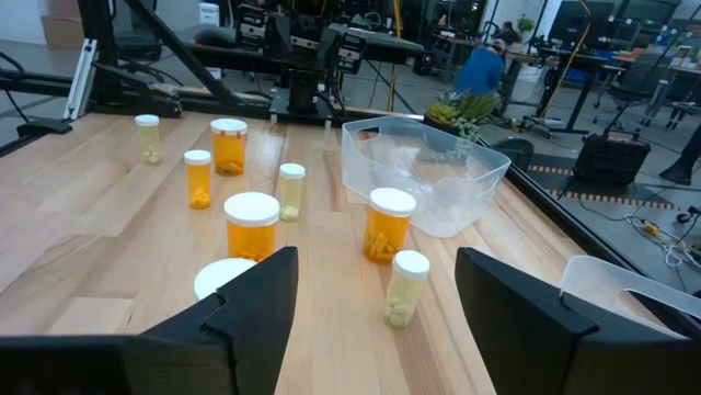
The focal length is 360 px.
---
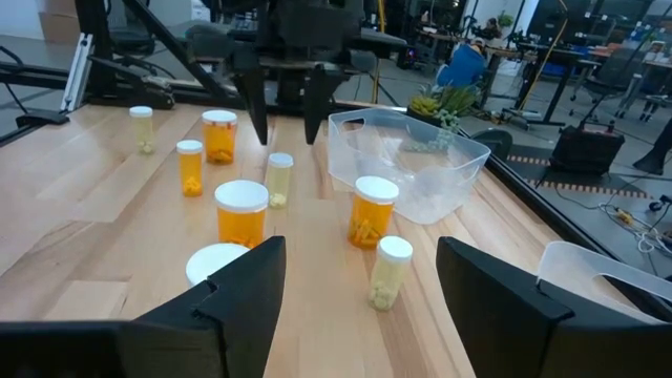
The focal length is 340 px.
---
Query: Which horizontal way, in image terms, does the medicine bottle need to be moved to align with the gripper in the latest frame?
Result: left
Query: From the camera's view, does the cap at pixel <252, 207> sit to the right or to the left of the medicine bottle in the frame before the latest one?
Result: left
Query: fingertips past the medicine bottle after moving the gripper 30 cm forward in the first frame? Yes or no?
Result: Yes.
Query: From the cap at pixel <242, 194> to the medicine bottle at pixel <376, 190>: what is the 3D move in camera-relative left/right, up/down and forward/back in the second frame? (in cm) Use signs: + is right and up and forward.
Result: (12.4, 0.4, 4.5)
